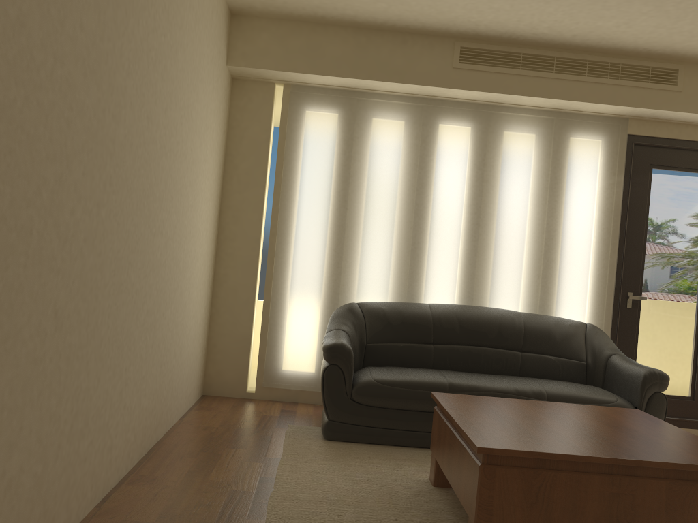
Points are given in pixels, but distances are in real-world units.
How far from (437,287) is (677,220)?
7.03 feet

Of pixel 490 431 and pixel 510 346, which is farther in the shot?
pixel 510 346

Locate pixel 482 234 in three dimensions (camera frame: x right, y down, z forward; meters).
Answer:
(1.10, -0.22, 4.99)

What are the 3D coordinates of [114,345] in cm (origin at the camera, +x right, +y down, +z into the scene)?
(-104, 37, 269)

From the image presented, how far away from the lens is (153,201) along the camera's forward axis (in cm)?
306

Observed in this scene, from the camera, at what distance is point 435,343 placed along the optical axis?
14.9ft

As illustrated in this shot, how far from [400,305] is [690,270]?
8.40 feet

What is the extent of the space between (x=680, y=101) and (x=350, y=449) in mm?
3717

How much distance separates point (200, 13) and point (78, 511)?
111 inches

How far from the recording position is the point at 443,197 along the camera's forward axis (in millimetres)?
4982

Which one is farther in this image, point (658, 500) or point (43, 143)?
point (658, 500)

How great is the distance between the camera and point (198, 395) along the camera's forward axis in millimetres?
4747

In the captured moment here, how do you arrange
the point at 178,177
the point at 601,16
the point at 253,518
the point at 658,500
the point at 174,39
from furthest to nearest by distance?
the point at 601,16 → the point at 178,177 → the point at 174,39 → the point at 253,518 → the point at 658,500

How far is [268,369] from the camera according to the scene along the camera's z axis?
194 inches

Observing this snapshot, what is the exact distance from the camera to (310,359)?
493 cm

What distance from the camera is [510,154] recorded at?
16.4ft

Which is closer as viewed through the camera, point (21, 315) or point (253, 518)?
point (21, 315)

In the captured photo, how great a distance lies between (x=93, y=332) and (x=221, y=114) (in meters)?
2.64

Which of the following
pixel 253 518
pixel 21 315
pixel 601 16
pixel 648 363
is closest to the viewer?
pixel 21 315

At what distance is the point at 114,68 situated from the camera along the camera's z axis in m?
2.38

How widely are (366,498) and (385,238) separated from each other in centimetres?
240

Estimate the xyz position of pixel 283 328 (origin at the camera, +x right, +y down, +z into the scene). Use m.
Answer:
(-0.53, 0.55, 4.93)

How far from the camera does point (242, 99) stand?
495 cm
